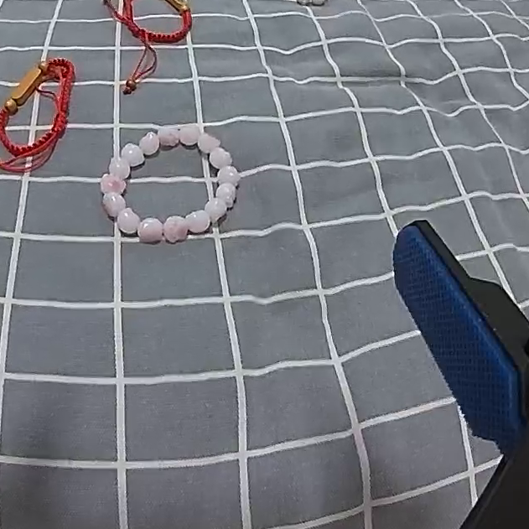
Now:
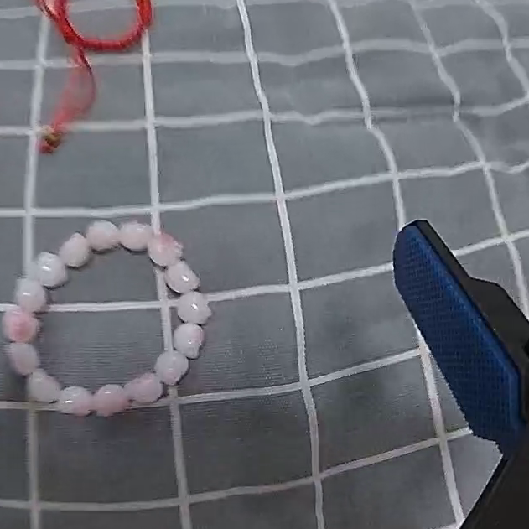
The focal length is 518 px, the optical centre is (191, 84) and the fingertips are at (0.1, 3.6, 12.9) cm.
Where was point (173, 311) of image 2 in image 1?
[214, 183]
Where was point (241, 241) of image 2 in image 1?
[257, 140]
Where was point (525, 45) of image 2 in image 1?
[456, 41]
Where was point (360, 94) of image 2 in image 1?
[333, 69]
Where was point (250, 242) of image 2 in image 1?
[263, 141]
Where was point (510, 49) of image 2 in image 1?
[443, 43]
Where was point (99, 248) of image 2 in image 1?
[164, 145]
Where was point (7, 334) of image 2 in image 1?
[103, 189]
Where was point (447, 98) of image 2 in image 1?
[396, 72]
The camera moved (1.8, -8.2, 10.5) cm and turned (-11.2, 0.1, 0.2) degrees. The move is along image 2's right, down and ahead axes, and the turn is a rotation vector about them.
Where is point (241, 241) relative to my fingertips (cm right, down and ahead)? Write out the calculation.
In image 1: (257, 140)
Lens distortion: small
Without the rotation = (257, 140) rotated by (11.2, -0.1, -0.2) degrees = (256, 38)
Disparity in y = 38 - 241 = -203 px
Pixels from centre = 38 - 84 = -46 px
Depth = (focal length · move down - pixels from centre · move ahead) / disparity = (518 · (-8.2) - (-46) · 10.5) / (-203) = (-4247.6 - (-483)) / (-203) = -3764.6 / (-203) = 18.5 cm
Right of the camera ≈ 1.8 cm
Down from the camera ≈ 5.8 cm
From the fingertips = (right, down, depth) - fingertips = (1.8, 5.8, 18.5) - (0.1, 3.6, 12.9) = (1.7, 2.2, 5.6) cm
Between the fingers? no
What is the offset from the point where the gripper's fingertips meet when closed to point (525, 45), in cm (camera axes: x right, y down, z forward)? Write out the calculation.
In image 1: (456, 41)
Lens distortion: noticeable, but triangulation still works here
Without the rotation = (456, 41) rotated by (11.2, -0.1, -0.2) degrees = (464, -65)
Disparity in y = -65 - 45 = -110 px
Pixels from centre = -65 - 84 = -149 px
Depth = (focal length · move down - pixels from centre · move ahead) / disparity = (518 · (-8.2) - (-149) · 10.5) / (-110) = (-4247.6 - (-1564.5)) / (-110) = -2683.1 / (-110) = 24.4 cm
Right of the camera ≈ 18.6 cm
Down from the camera ≈ -2.2 cm
From the fingertips = (right, down, depth) - fingertips = (18.6, -2.2, 24.4) - (0.1, 3.6, 12.9) = (18.5, -5.8, 11.5) cm
Between the fingers? no
